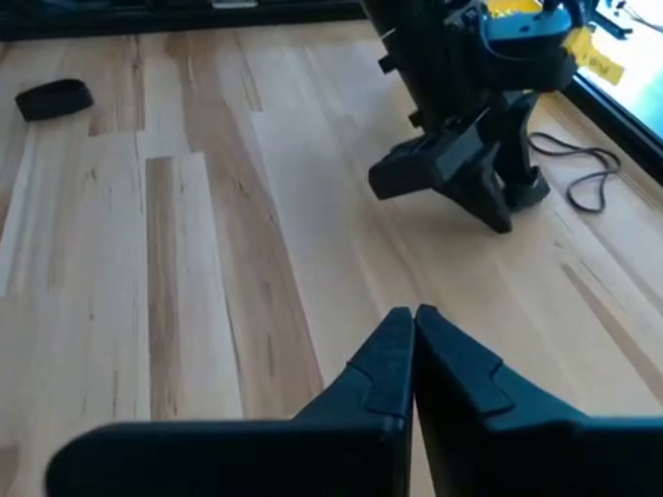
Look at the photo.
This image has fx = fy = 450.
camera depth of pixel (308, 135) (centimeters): 38.9
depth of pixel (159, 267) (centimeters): 29.6
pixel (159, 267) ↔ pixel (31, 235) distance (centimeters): 9.2
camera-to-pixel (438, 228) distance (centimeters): 32.0
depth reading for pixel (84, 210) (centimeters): 32.8
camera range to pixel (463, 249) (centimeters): 30.7
